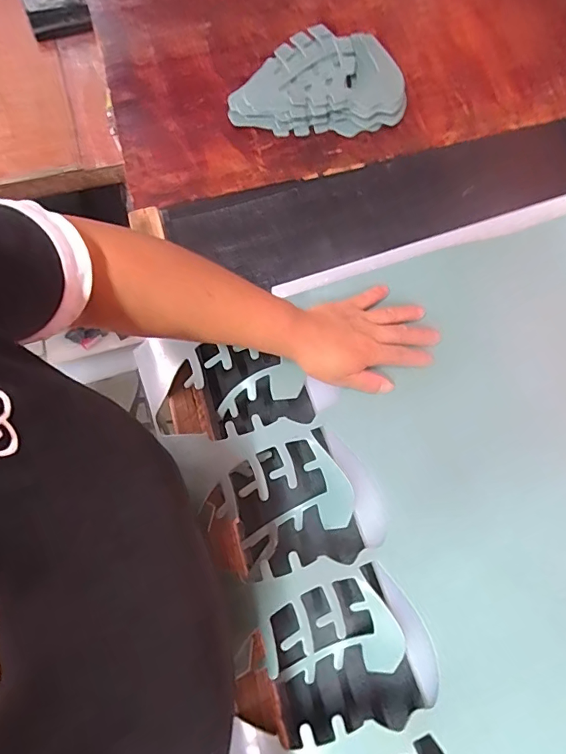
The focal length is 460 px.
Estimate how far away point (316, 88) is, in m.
0.580
